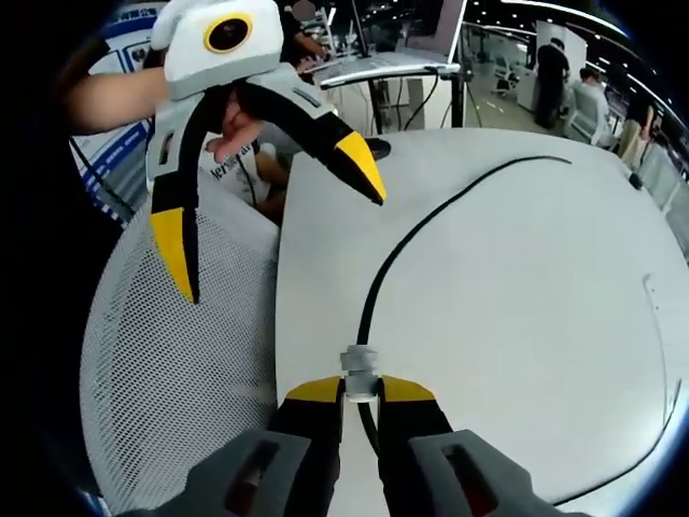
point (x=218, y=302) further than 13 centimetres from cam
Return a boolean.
True
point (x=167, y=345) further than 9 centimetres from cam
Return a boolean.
True
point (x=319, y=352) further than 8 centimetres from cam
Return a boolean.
True
